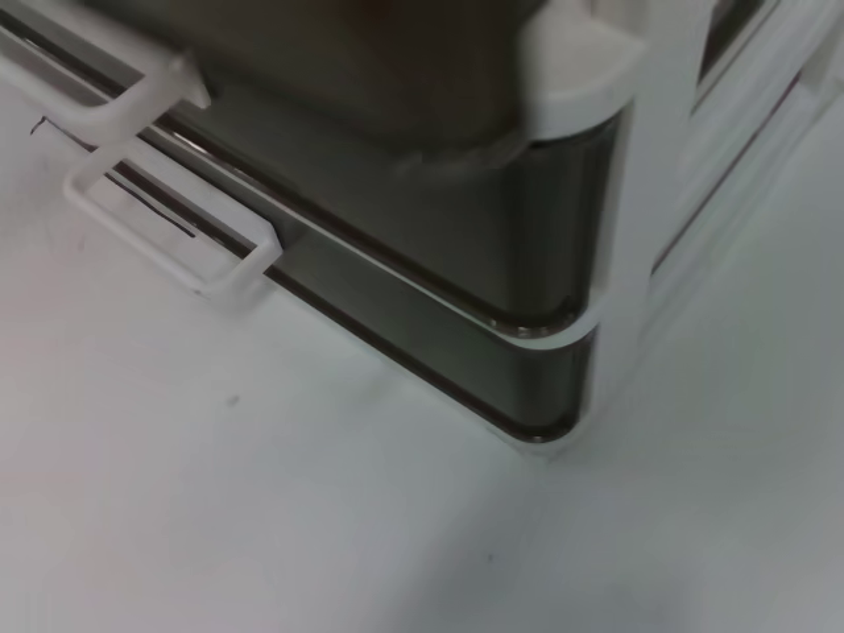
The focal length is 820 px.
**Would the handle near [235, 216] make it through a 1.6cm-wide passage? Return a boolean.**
False

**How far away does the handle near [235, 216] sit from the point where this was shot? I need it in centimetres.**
31.0cm

